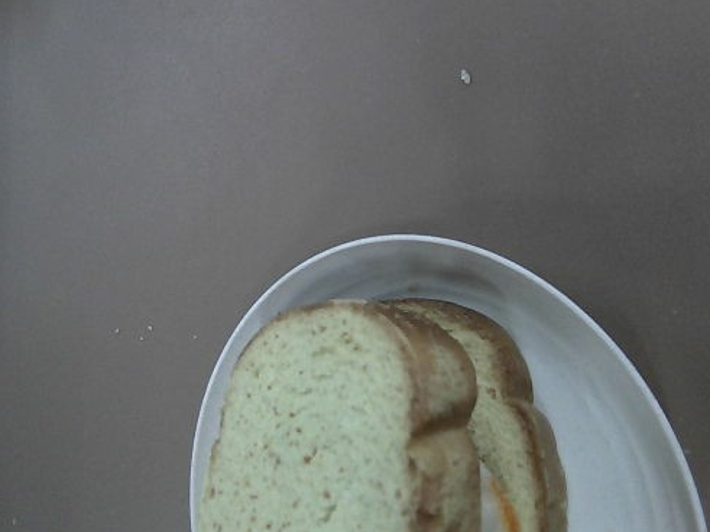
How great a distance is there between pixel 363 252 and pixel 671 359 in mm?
111

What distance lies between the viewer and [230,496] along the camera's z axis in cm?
16.9

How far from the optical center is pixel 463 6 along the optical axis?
0.857ft

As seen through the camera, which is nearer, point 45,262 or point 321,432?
point 321,432

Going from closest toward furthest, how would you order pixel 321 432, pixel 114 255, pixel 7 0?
1. pixel 321 432
2. pixel 114 255
3. pixel 7 0

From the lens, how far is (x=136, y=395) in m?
0.366

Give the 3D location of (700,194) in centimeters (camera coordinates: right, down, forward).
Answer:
(10.9, -2.3, 20.9)

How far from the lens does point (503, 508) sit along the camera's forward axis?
0.212m

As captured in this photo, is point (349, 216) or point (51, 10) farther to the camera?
point (51, 10)

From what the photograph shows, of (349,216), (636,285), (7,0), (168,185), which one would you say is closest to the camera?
(636,285)

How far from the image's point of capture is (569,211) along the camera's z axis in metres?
0.233

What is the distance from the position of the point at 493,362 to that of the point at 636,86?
105 millimetres

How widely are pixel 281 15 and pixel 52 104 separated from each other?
20.0 centimetres

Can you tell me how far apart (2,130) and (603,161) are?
0.421 m

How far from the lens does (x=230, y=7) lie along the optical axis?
13.40 inches

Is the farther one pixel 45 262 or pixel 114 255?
pixel 45 262

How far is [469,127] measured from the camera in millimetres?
257

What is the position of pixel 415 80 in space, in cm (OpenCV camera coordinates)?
(2.5, -7.7, 27.2)

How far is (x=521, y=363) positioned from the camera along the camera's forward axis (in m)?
0.229

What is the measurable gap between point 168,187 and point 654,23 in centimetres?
24.9

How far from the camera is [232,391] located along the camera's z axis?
178 mm

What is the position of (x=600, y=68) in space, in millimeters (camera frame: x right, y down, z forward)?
(86, -69, 229)

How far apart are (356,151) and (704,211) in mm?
140
